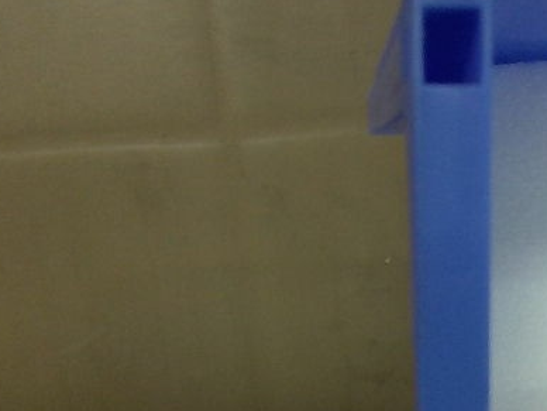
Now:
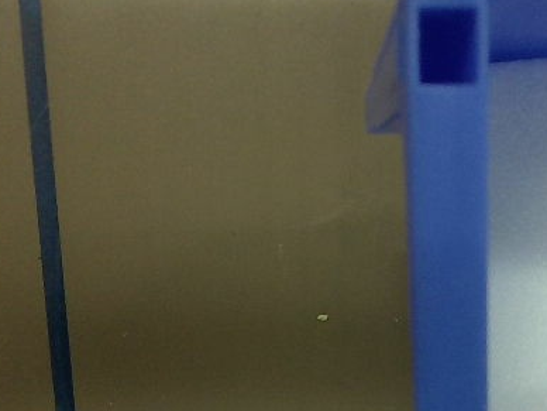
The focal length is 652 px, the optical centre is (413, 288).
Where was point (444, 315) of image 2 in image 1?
moved
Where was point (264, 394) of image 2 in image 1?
out of view
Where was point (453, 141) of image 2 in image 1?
moved
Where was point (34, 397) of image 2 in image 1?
out of view
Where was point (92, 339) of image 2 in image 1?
out of view
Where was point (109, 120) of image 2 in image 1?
out of view
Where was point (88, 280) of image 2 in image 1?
out of view
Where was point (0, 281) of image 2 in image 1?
out of view
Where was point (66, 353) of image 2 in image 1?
out of view
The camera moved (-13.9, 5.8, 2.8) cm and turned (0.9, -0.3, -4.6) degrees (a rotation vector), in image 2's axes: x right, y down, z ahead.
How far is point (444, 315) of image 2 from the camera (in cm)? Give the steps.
Match in image 1: it moved, so can't triangulate
Depth by eye: about 10.1 cm
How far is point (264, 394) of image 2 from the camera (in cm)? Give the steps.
Match in image 1: out of view, so can't triangulate
Depth by eye: about 35.5 cm
